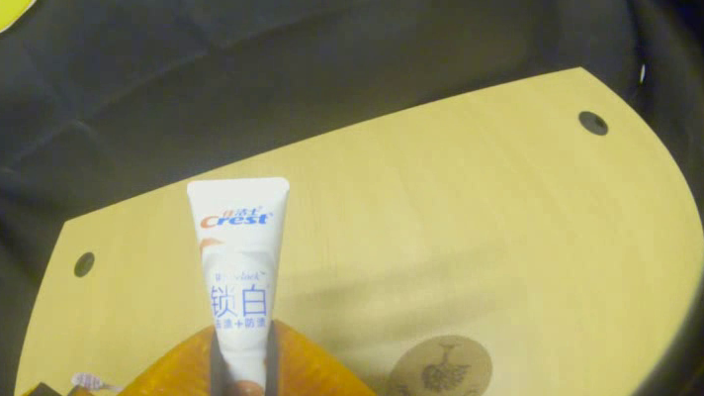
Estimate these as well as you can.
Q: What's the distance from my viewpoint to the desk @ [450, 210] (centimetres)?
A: I'd say 33.5 cm.
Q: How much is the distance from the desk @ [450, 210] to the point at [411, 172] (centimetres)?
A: Around 7.7 cm.
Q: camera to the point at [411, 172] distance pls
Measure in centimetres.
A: It's 38.5 cm away.
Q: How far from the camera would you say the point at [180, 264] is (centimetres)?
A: 36.6 cm, roughly.
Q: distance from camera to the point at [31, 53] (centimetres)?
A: Its depth is about 26.5 cm.
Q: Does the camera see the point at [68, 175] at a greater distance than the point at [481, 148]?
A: Yes
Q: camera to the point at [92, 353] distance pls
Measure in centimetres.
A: Roughly 27.3 cm.
